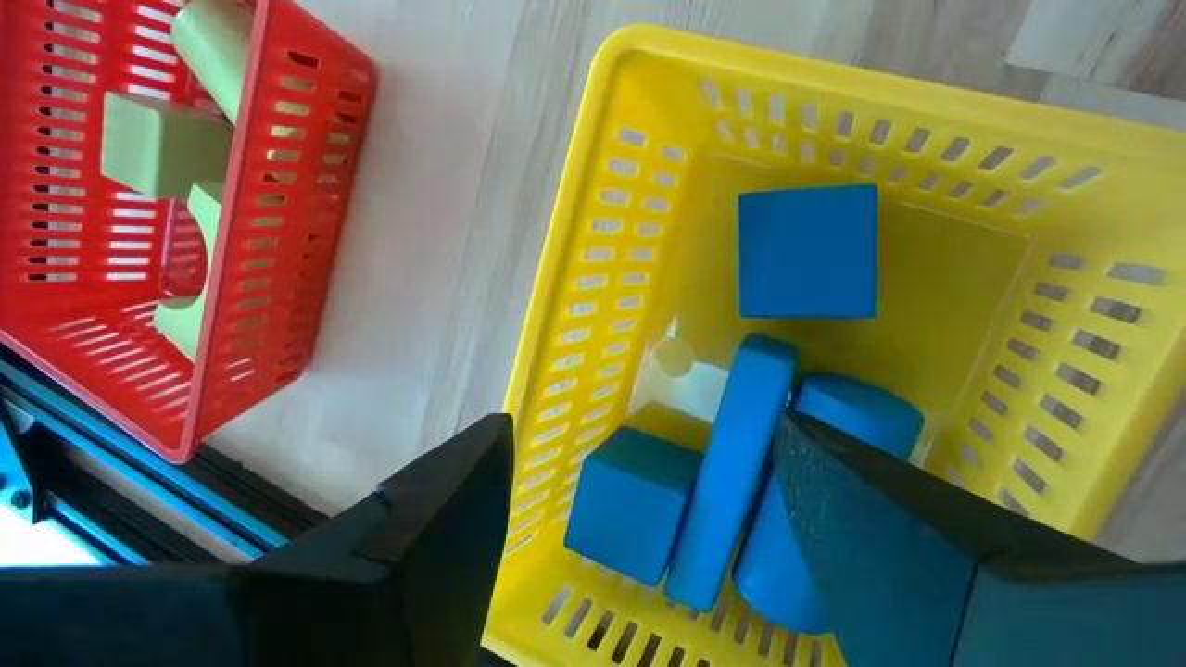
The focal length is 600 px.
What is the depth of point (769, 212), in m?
0.138
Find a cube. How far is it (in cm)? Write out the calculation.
Location: (807, 254)
Edges: (738, 251), (877, 251)
Size in the image = 877 − 738 = 139 px
Physical size ≈ 3.0 cm
Distance = focal length × physical size ÷ size in the image = 600 × 3.0 ÷ 139 = 12.9 cm
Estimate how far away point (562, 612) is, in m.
0.166
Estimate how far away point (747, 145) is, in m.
0.158
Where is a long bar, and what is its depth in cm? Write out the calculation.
Location: (729, 469)
Edges: (686, 604), (774, 341)
Size in the image = √((774 − 686)² + (604 − 341)²) = 277 px
Physical size ≈ 7.8 cm
Distance = focal length × physical size ÷ size in the image = 600 × 7.8 ÷ 277 = 16.9 cm
